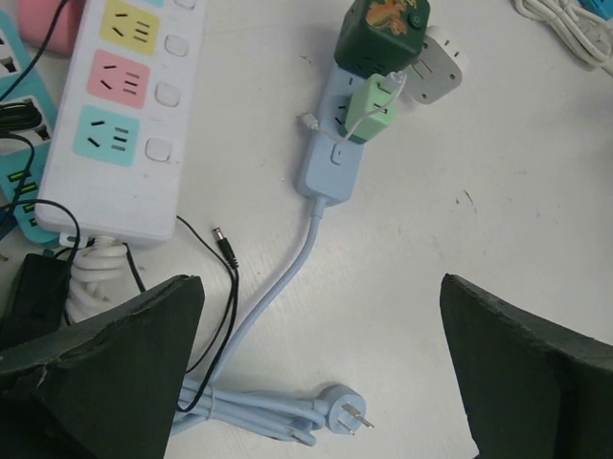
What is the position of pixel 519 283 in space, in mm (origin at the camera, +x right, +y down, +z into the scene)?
(225, 57, 428)

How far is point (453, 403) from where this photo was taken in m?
0.378

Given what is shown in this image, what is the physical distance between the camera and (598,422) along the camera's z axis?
6.1 cm

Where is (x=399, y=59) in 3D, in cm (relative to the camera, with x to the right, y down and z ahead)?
(7.5, -13.7, 33.3)

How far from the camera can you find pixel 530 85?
1.584 feet

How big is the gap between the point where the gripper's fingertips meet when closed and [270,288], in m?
0.196

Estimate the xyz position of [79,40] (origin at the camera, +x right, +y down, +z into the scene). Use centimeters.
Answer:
(-14.5, -12.1, 26.9)

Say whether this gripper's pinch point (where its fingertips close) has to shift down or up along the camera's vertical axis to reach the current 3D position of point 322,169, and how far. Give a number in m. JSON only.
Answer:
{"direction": "up", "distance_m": 0.069}

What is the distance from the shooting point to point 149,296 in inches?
4.68

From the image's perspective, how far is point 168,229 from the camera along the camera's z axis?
0.894 ft

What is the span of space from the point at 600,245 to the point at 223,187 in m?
0.443

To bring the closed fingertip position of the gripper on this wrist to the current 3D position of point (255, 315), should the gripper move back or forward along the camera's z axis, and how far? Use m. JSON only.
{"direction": "forward", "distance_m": 0.162}

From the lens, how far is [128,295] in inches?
11.86

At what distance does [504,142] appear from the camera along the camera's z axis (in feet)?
1.489

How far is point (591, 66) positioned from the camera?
1.727ft

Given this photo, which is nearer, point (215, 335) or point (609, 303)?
point (215, 335)

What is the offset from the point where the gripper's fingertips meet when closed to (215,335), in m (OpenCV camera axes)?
(-0.074, 0.061, 0.168)

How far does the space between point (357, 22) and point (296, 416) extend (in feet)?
0.985

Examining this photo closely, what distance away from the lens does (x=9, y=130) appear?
263 millimetres

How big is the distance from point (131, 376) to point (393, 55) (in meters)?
0.310

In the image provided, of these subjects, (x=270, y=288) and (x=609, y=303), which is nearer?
(x=270, y=288)

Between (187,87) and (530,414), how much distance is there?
0.289 m

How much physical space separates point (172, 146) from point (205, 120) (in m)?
0.071

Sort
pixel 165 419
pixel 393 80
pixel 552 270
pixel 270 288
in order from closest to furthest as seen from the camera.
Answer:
pixel 165 419, pixel 393 80, pixel 270 288, pixel 552 270

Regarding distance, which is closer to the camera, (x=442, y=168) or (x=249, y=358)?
(x=249, y=358)

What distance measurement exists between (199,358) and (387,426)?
173 millimetres

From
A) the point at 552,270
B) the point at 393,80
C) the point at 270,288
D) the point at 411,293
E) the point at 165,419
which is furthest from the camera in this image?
the point at 552,270
